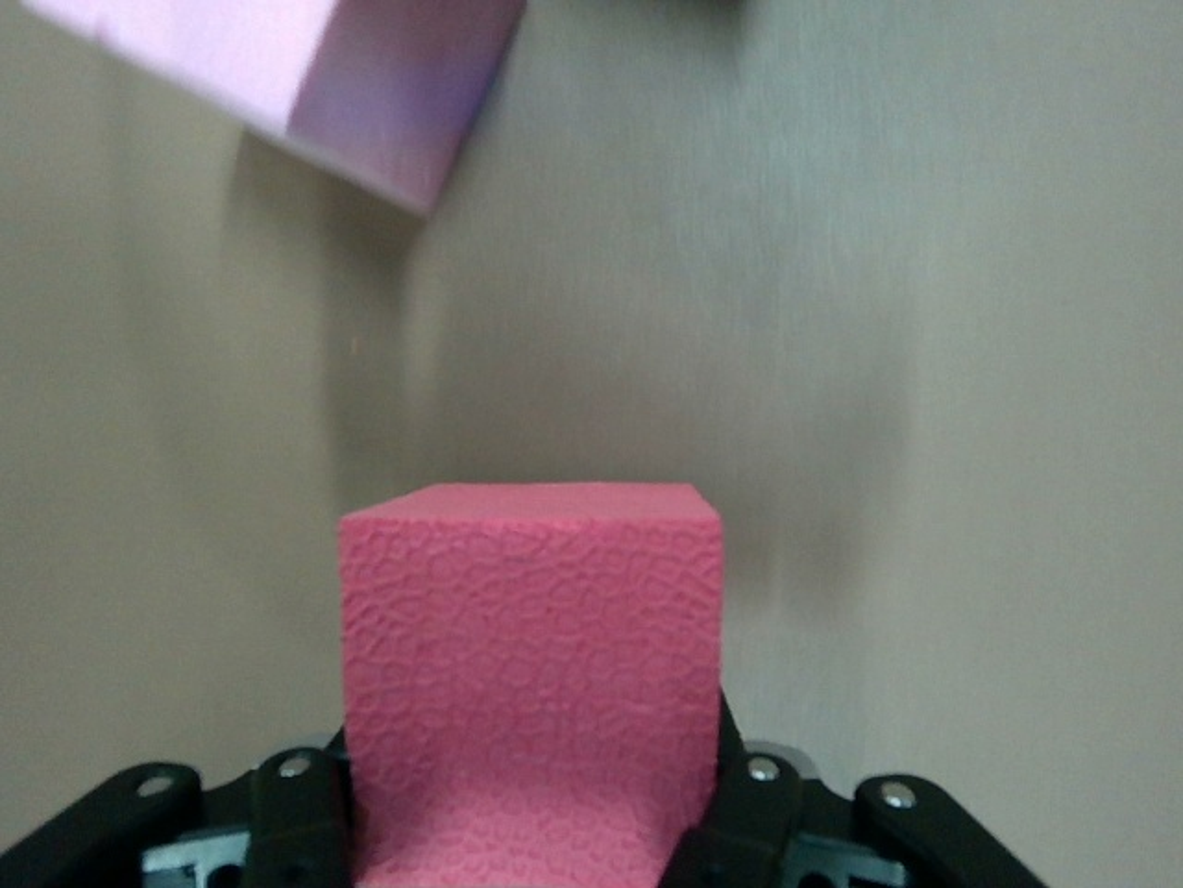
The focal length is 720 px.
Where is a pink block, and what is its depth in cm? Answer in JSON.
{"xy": [531, 624], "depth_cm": 10.4}
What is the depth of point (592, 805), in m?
0.106
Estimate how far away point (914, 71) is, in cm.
16.2
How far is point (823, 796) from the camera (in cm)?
11.6
